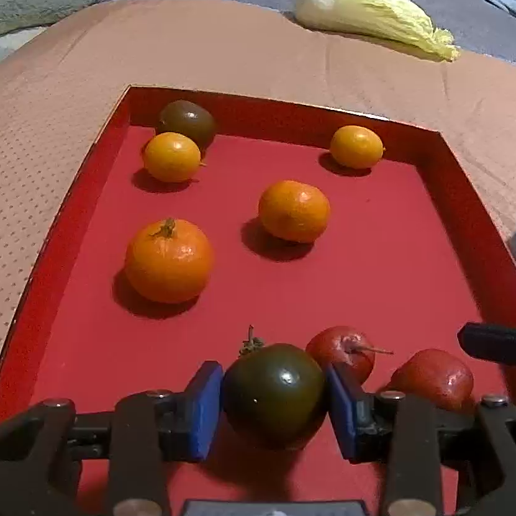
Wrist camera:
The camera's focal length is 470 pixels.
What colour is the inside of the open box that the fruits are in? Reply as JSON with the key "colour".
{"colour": "red"}
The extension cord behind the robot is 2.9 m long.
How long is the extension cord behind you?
2.9 m
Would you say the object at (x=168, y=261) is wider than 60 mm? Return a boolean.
false
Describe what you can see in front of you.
A shallow open box holds several small round fruits, some orange, some red and some dark. My gripper's jaws are closed around a dark, shiny one with a green stem. A pale, leafy vegetable lies beyond the far side of the box.
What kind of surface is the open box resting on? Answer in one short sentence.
It is resting on a peach-coloured, fabric-like surface with small dots.
